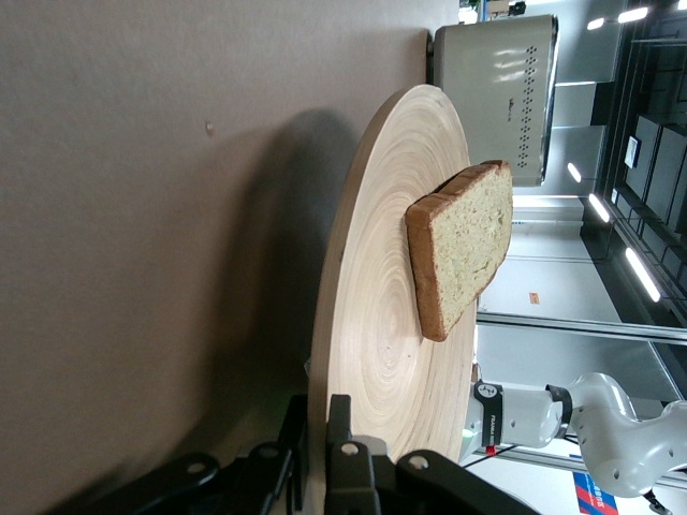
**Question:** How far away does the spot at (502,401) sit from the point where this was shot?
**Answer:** 81.1 centimetres

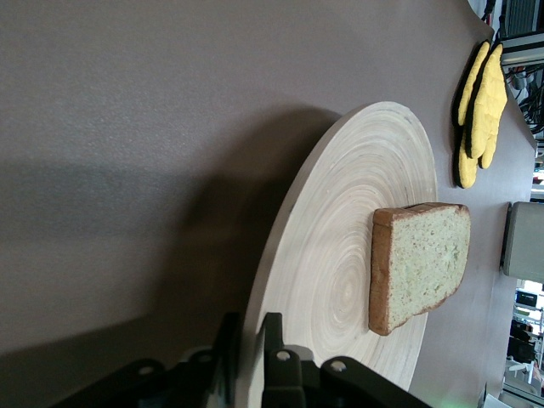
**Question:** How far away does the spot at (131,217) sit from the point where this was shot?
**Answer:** 14.7 centimetres

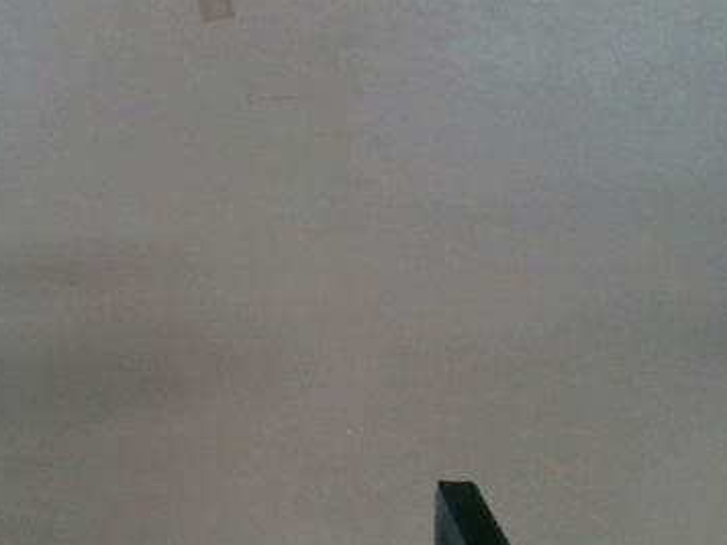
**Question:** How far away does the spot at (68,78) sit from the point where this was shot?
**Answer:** 54.4 centimetres

